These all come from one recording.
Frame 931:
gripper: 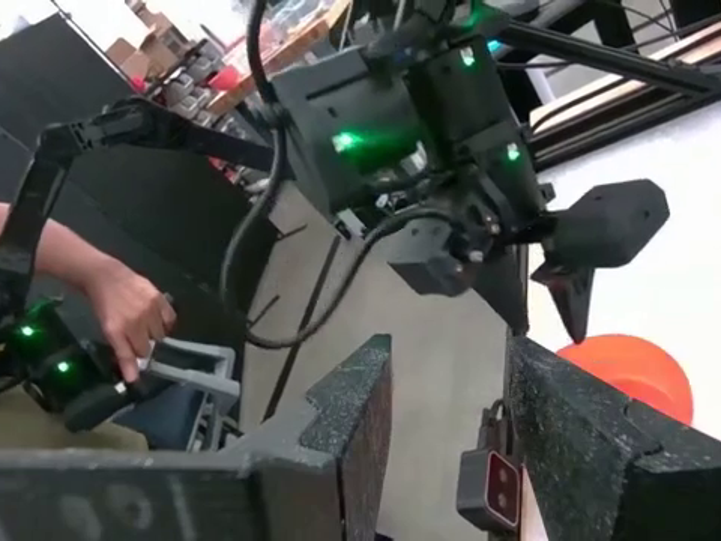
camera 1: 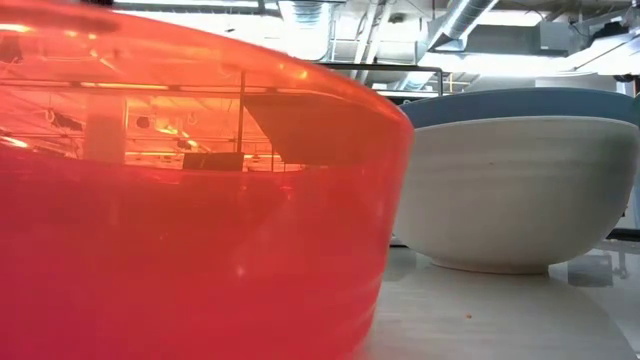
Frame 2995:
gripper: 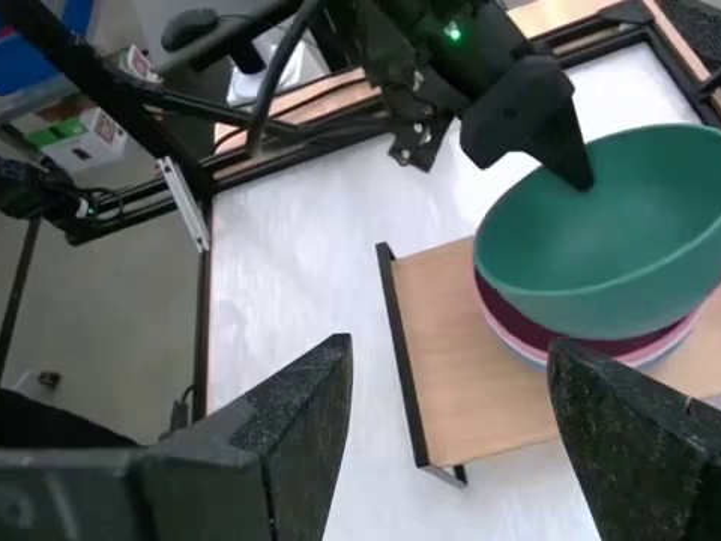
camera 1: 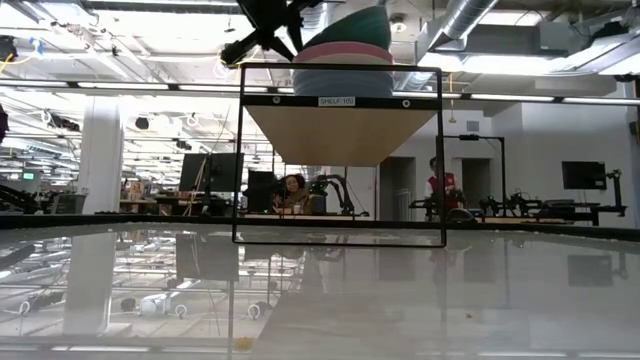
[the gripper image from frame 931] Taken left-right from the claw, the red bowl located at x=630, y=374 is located 15.8 cm right.
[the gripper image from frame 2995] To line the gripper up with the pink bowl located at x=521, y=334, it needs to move 6.9 cm right.
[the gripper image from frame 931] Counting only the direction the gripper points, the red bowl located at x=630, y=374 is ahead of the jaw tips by 22.3 cm.
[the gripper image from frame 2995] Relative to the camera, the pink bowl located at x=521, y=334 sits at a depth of 34.4 cm.
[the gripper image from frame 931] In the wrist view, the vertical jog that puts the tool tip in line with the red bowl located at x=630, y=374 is 14.4 cm down.
